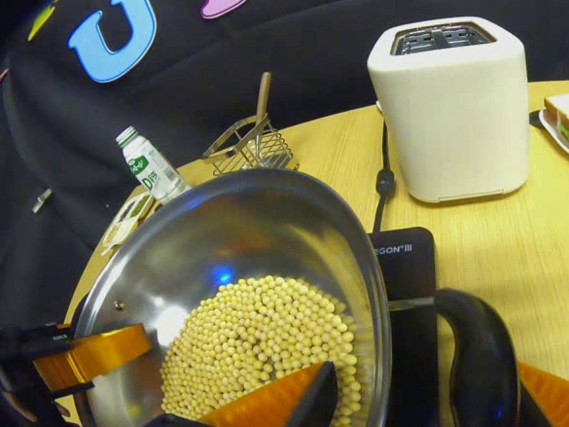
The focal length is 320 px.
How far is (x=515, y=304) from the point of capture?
0.16m

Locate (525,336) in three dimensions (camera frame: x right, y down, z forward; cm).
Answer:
(15.1, 9.4, 14.4)

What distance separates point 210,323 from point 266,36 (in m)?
0.64

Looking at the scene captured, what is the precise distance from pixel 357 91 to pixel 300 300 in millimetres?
587

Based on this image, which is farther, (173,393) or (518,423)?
(173,393)

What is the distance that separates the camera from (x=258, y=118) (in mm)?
425

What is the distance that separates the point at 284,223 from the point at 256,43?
591 millimetres

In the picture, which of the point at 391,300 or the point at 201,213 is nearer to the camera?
the point at 391,300

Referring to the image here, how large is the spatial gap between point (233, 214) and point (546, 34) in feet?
2.31

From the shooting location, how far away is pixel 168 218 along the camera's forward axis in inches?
10.78

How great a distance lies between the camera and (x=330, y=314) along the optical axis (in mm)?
190

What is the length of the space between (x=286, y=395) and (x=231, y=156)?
13.00 inches

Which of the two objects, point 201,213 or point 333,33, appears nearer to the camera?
point 201,213

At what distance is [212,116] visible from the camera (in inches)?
31.21

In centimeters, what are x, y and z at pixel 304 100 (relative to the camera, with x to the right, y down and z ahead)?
(2.8, -29.7, 69.6)

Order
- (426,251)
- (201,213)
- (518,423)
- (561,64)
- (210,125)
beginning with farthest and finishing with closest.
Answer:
(210,125)
(561,64)
(201,213)
(426,251)
(518,423)

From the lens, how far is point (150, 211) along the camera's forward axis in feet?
2.33

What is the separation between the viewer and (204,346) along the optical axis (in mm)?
239

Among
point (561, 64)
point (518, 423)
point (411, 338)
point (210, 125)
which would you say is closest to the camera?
point (518, 423)

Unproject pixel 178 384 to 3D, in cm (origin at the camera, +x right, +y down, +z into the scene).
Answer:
(-11.1, 15.7, 22.6)

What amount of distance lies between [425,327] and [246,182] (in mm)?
167

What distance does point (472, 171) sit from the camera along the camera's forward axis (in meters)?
0.22

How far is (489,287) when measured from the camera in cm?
18.5
